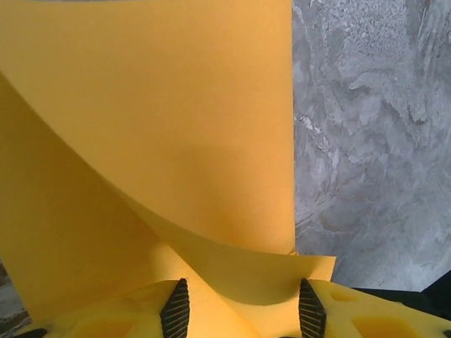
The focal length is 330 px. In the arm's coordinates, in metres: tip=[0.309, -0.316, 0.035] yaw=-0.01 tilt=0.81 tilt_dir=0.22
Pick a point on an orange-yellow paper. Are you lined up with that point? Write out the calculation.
Orange-yellow paper: at (163, 95)
Going straight down, the gripper lands at: (207, 275)
Error right in the picture ≈ -0.012 m
Error up in the picture ≈ 0.056 m
Picture right, in the arm's axes = (cos(yaw), sin(yaw)) = (cos(-0.01), sin(-0.01)) = (1.000, -0.010)
Picture up, in the arm's axes = (-sin(yaw), cos(yaw)) = (0.010, 1.000)
Move = error right · picture right + error up · picture up = -0.012 · (1.000, -0.010) + 0.056 · (0.010, 1.000) = (-0.011, 0.056) m
Target = tip + move = (0.309, -0.316) + (-0.011, 0.056) = (0.298, -0.260) m
Distance to move = √((-0.011)² + 0.056²) = 0.057 m
Lined up (within 0.02 m)? 0.057 ≥ 0.02, so no
